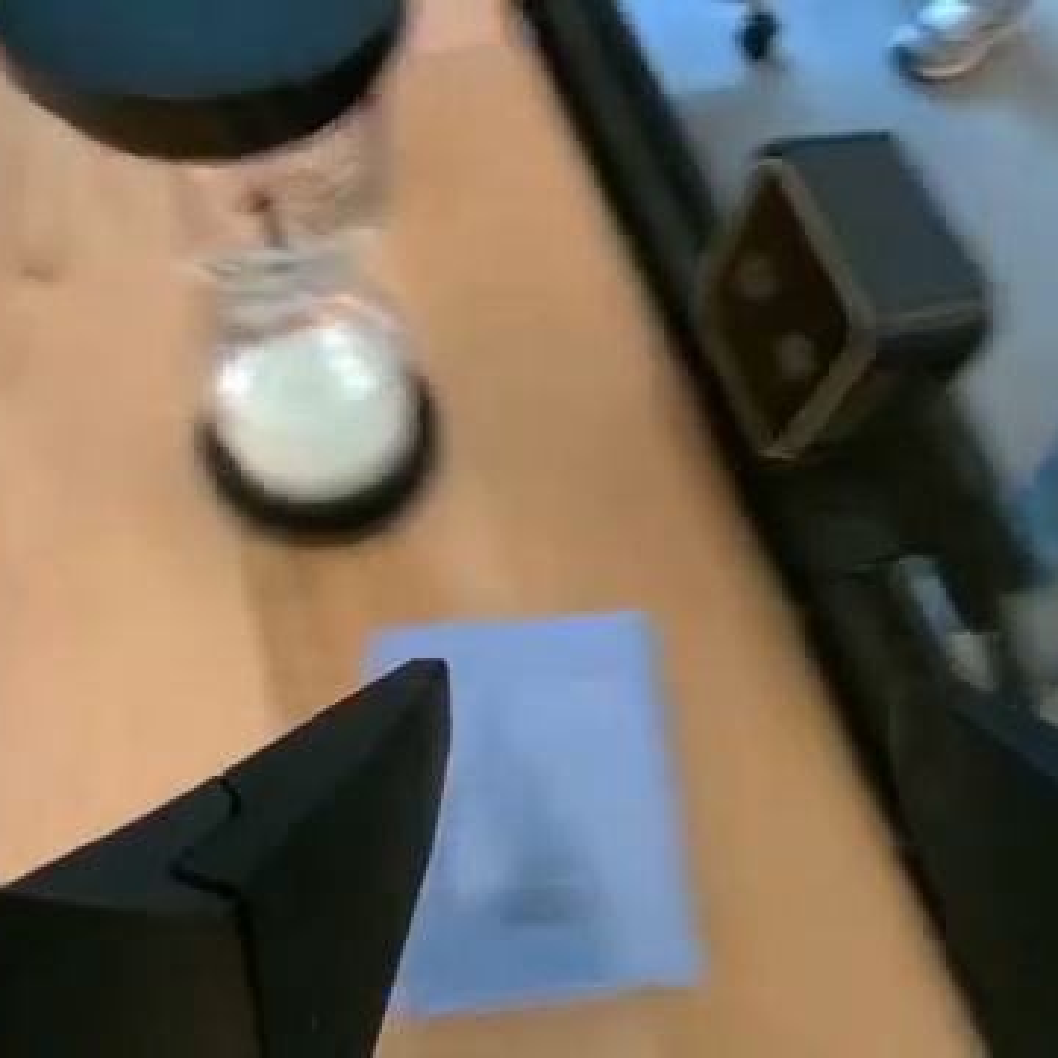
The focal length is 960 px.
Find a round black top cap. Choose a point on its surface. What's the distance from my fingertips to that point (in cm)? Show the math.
Where the fingertips would meet: pixel (667, 705), depth: about 11.0 cm
Round black top cap: pixel (189, 77), depth: about 9.6 cm
Ahead = object depth - fingertip depth = 9.6 - 11.0 = -1.4 cm
Right of the fingertips: about -5.0 cm
Down from the fingertips: about -6.6 cm
Total distance = sqrt(ahead^2 + right^2 + down^2) = sqrt((-1.4)^2 + (-5.0)^2 + (-6.6)^2) = 8.4 cm
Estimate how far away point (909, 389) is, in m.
0.159
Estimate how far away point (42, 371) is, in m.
0.194
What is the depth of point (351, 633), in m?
0.176
